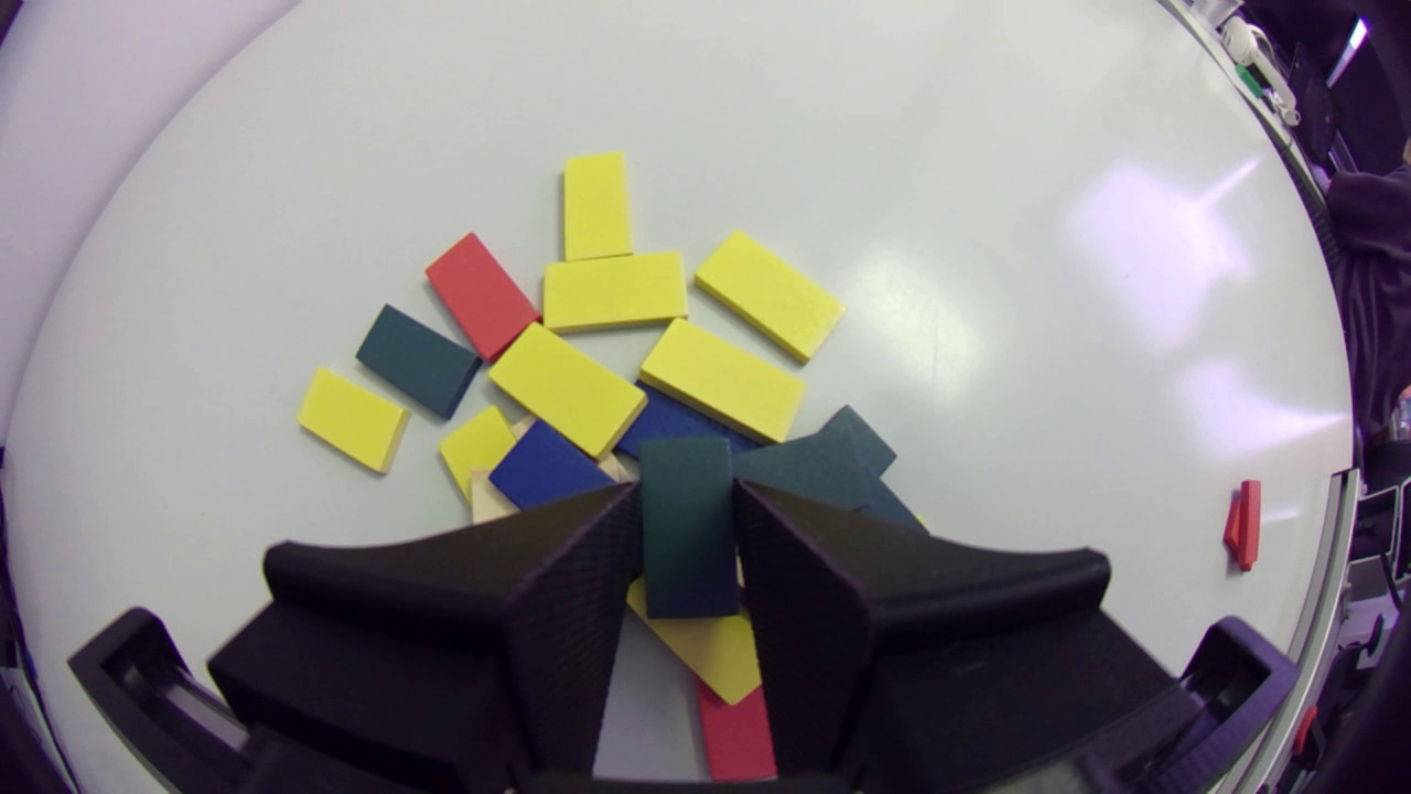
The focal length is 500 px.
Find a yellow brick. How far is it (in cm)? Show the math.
Location: (746, 277)
Opposite edges: (714, 253), (826, 336)
Size in pixels = sqrt((826 - 714)^2 + (336 - 253)^2) = 139 px
True size ≈ 4.1 cm
Distance from the camera = focal length * true size / size in pixels = 500 * 4.1 / 139 = 14.7 cm
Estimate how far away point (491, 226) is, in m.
0.16
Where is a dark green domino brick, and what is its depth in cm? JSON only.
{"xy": [409, 354], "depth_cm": 13.8}
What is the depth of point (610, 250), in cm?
14.9
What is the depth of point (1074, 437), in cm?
13.5
